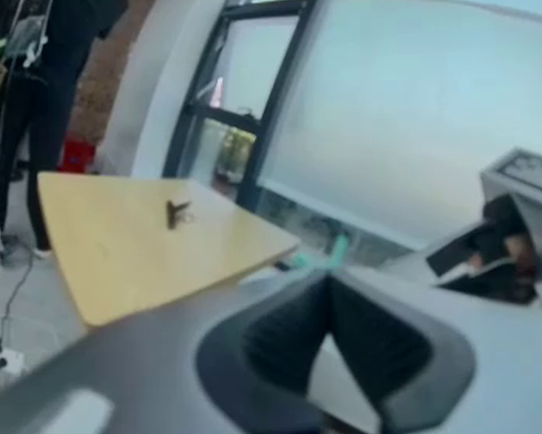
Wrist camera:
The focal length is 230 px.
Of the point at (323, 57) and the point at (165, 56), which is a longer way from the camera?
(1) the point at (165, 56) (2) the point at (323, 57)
(1)
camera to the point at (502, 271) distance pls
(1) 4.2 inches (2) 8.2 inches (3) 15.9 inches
(1)
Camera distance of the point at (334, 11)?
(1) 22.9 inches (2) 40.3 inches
(2)
